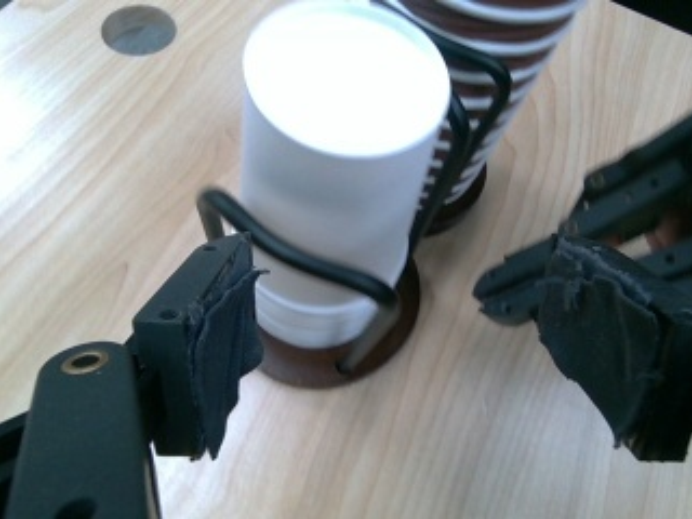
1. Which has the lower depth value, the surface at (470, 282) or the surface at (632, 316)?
The surface at (632, 316).
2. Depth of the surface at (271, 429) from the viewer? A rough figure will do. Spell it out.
Nine inches.
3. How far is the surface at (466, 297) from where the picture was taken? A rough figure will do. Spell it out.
Eleven inches.
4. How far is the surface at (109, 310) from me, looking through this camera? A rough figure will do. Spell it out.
Ten inches.
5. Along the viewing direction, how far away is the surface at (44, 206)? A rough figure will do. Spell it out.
Ten inches.
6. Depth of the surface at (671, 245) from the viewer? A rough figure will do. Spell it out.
Seven inches.
